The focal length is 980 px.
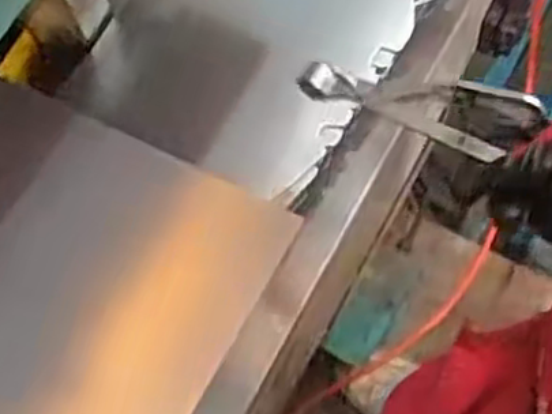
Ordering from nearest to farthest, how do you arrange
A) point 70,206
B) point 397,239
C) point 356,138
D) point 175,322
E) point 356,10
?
point 70,206
point 175,322
point 356,138
point 356,10
point 397,239

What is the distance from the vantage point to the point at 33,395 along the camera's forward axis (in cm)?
59.9

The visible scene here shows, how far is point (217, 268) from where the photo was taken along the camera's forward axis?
605 mm

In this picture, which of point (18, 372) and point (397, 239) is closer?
point (18, 372)

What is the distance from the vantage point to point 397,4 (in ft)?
2.999

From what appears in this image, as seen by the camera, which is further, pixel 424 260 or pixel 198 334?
pixel 424 260

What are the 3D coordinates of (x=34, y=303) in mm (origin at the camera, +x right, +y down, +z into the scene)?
(-138, 55, 575)

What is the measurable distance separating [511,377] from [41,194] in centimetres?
26.9

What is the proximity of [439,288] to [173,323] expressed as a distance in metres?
0.844

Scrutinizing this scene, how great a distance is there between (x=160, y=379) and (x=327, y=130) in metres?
0.239

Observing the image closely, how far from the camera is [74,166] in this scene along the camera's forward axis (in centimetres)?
53.4

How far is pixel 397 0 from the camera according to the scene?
0.912 meters

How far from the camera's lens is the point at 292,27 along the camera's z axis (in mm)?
946

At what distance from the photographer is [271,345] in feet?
2.584

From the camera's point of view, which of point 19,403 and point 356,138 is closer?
point 19,403

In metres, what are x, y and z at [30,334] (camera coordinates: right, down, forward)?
(-0.142, 0.074, 0.582)

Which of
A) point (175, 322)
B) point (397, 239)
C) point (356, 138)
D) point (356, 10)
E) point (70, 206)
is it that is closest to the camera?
point (70, 206)

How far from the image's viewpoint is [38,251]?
0.559 meters

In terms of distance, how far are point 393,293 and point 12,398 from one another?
0.850 meters

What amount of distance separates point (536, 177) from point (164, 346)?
0.829ft

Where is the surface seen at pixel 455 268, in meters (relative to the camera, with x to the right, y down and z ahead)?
(0.262, 0.090, 1.415)

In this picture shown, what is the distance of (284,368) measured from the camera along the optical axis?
808 mm

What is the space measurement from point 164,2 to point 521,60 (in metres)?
0.482
